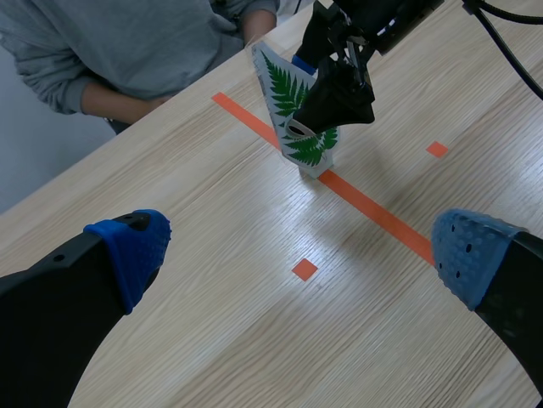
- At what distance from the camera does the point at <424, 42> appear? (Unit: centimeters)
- Approx. 51.0 cm
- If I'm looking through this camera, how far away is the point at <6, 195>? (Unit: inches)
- Approx. 40.6 in
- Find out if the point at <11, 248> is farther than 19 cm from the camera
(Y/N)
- Y
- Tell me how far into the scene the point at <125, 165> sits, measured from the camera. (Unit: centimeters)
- Approx. 50.5 cm
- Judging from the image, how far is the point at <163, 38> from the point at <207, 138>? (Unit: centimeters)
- Approx. 34.4 cm
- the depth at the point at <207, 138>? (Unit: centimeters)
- Approx. 49.5 cm
